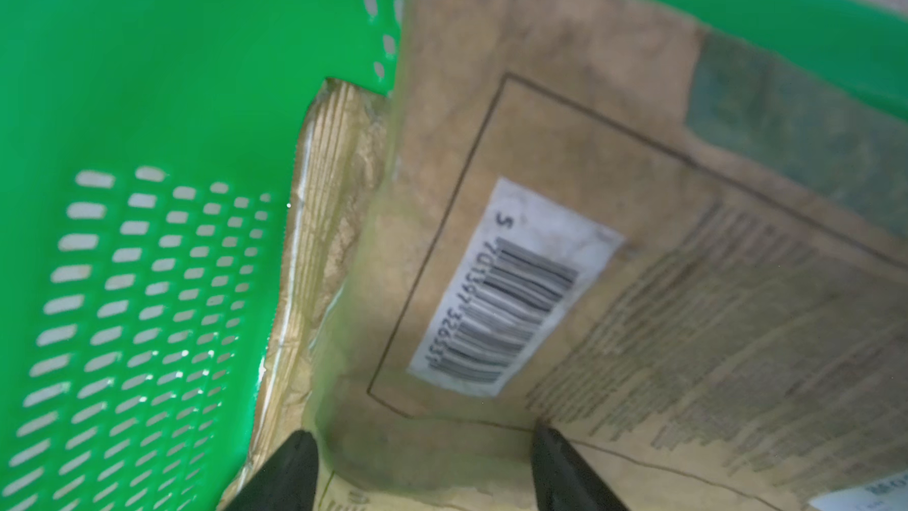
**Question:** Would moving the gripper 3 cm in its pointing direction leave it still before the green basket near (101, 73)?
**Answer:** no

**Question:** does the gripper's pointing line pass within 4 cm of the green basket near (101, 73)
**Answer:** no

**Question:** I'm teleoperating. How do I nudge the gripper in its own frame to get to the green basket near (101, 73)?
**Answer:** 6.5 cm left; 8.5 cm up; 1.1 cm forward

